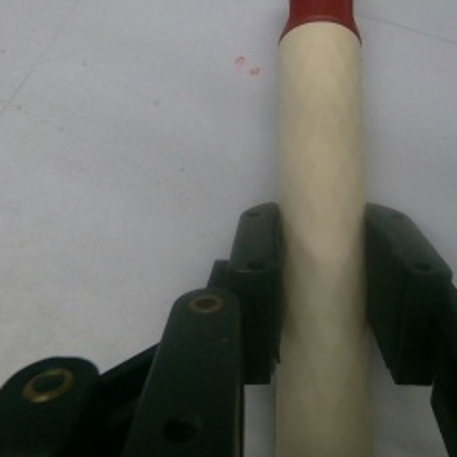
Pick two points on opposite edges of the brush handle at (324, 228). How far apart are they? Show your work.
Actual size ~ 1.7 cm
Endpoints: (284, 228), (362, 228)
Apparent size = 362 - 284 = 78 px
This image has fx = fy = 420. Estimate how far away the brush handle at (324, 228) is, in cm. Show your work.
Depth = focal length * actual size / apparent size = 420 * 1.7 / 78 = 9.2 cm
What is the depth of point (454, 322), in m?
0.07
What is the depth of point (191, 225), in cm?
11.5
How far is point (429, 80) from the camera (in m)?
0.13
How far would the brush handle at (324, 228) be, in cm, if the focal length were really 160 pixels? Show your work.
Depth = focal length * actual size / apparent size = 160 * 1.7 / 78 = 3.5 cm
